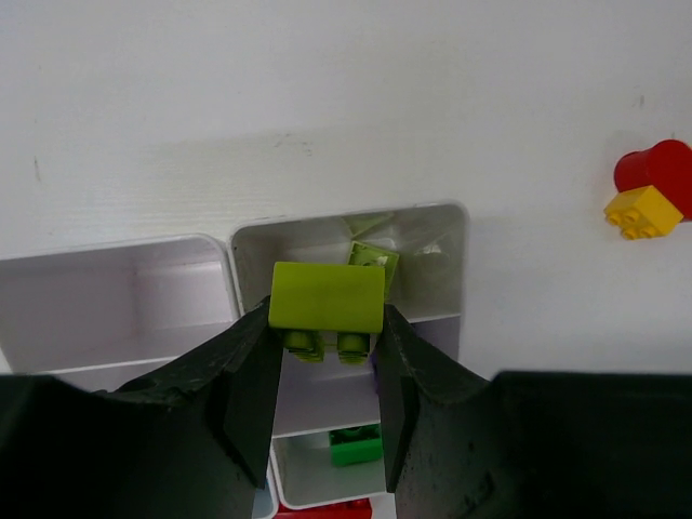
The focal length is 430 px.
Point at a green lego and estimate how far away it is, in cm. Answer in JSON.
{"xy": [357, 443], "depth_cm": 25.2}
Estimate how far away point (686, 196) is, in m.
0.284
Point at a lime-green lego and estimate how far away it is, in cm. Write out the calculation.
Pixel: (316, 296)
Endpoints: (272, 295), (383, 300)
Span in pixels = √((383 − 272)² + (300 − 295)²) = 111 px
Physical span ≈ 3.1 cm
Distance from the camera = focal length × physical span ÷ span in pixels = 430 × 3.1 ÷ 111 = 12.0 cm
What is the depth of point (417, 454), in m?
0.062
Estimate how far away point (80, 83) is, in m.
0.287
